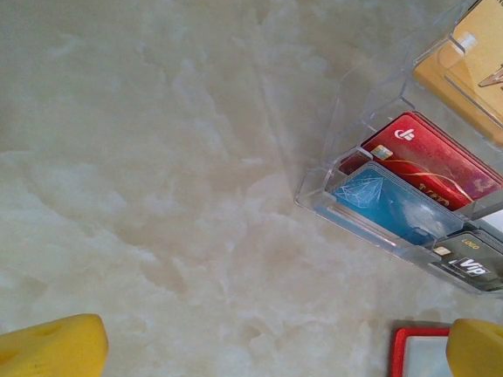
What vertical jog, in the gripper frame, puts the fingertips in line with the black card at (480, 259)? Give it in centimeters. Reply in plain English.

The gripper's vertical error to the black card at (480, 259), expressed in its own frame, is 7 cm down.

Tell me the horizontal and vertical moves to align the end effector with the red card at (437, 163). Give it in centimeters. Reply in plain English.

Needs 9 cm to the right and 1 cm up to point at the red card at (437, 163).

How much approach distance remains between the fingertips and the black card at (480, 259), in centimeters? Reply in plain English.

14 cm along the approach axis.

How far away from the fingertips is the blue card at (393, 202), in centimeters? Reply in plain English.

15 cm, roughly.

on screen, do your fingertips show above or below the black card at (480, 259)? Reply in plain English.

The fingertips appear below the black card at (480, 259) in the picture.

